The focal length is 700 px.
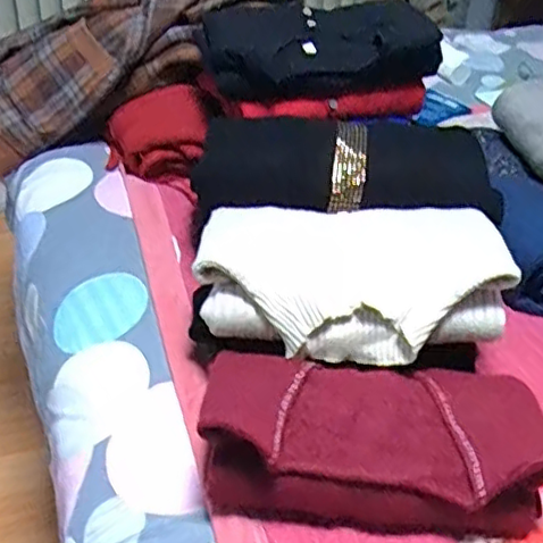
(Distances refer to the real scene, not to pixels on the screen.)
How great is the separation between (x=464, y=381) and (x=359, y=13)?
19.89 inches

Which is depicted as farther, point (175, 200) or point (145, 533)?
point (175, 200)

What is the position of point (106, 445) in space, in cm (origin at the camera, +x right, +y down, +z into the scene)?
(-13.8, 14.5, 59.1)

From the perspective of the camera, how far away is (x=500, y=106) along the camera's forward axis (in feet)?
2.76

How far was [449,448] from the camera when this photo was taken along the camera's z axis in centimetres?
53.0

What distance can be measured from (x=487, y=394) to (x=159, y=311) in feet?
1.03

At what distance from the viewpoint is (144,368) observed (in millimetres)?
638

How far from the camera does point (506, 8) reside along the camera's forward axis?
2360 millimetres

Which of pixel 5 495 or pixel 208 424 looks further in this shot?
pixel 5 495

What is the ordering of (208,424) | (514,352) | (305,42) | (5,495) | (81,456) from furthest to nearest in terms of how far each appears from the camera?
(5,495), (305,42), (514,352), (81,456), (208,424)

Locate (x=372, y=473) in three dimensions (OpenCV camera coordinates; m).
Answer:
(0.072, 0.145, 0.514)

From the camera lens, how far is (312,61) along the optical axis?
2.632 feet

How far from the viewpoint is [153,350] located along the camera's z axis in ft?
2.15

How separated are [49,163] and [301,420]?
53.1cm

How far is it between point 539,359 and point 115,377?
1.293 feet

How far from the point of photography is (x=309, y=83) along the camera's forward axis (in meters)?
0.80

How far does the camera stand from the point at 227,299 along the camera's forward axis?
589 millimetres

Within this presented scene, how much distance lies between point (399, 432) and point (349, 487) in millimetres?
56

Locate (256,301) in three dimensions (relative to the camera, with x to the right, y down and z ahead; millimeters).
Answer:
(-13, 25, 580)

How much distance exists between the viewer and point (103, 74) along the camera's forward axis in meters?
0.89

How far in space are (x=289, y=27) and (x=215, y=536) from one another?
56.9 cm

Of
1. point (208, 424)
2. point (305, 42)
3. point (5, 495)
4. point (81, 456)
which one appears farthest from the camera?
point (5, 495)

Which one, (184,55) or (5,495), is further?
(5,495)
